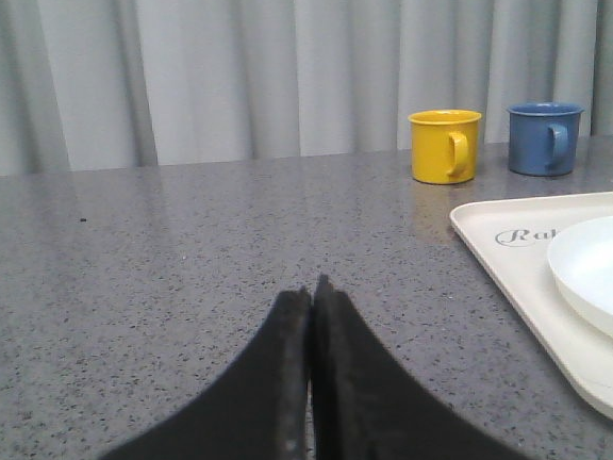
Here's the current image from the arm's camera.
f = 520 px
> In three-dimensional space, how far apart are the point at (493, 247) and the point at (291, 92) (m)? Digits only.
0.400
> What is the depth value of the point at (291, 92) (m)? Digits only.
0.700
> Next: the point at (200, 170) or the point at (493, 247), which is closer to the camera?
point at (493, 247)
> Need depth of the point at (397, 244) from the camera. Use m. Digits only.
0.416
